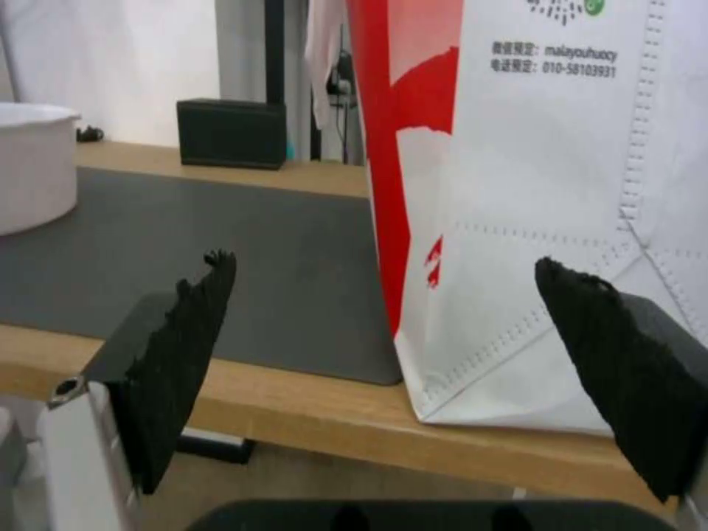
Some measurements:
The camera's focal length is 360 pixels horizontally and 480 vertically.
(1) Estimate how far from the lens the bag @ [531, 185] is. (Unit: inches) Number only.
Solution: 7.2
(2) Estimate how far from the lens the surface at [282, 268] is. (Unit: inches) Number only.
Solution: 14.2
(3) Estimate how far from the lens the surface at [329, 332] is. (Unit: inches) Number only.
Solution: 10.9
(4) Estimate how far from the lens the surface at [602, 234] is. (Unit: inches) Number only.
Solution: 7.1
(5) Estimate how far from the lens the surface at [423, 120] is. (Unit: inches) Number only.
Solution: 7.4
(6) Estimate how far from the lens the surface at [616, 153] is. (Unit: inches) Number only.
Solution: 6.9
